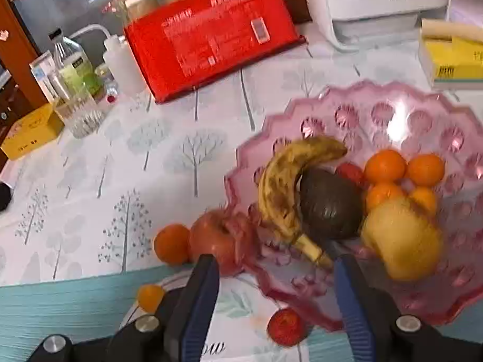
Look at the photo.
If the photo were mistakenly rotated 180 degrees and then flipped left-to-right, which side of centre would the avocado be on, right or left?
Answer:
right
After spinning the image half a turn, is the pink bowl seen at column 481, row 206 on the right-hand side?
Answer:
no
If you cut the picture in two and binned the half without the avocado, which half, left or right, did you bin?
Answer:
left
